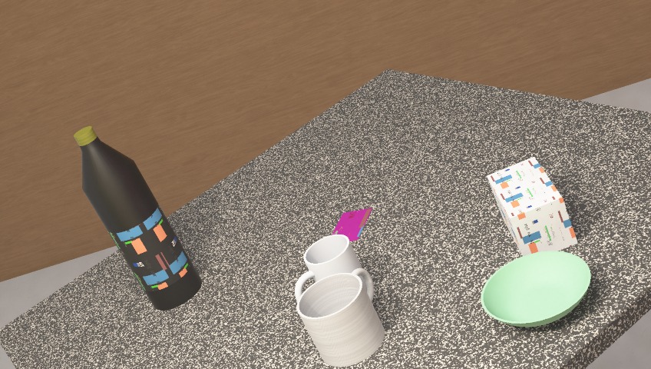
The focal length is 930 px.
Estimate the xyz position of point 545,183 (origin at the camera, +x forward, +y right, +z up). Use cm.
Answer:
(120.1, 28.5, 0.1)

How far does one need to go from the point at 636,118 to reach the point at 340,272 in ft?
1.727

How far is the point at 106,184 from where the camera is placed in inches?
53.85

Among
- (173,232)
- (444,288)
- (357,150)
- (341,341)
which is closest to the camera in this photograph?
(341,341)

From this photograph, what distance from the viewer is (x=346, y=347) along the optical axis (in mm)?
1151

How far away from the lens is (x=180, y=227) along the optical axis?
1.717 meters

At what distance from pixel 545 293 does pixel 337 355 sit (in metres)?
0.268

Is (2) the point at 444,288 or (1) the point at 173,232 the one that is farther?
(1) the point at 173,232

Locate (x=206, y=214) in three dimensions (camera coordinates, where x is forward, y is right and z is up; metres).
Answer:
(1.720, -0.222, -0.055)

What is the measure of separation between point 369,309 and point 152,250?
1.370 ft

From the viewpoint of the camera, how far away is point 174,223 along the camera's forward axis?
68.55 inches

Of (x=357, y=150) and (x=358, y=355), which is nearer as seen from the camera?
(x=358, y=355)

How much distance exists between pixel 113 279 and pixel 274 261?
0.348 meters

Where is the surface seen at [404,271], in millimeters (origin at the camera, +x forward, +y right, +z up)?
(1295, 110, -122)

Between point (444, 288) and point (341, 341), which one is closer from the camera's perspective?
point (341, 341)

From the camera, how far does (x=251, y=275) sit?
4.782 ft

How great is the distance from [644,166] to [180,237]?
821mm

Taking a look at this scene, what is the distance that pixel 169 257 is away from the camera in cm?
143.9

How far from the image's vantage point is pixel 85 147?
4.490 ft

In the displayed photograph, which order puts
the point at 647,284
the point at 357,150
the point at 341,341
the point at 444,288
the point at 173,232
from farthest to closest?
1. the point at 357,150
2. the point at 173,232
3. the point at 444,288
4. the point at 341,341
5. the point at 647,284

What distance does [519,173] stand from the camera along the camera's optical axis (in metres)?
1.248

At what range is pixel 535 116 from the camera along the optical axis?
1529 millimetres

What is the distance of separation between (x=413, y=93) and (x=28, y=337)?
2.760ft
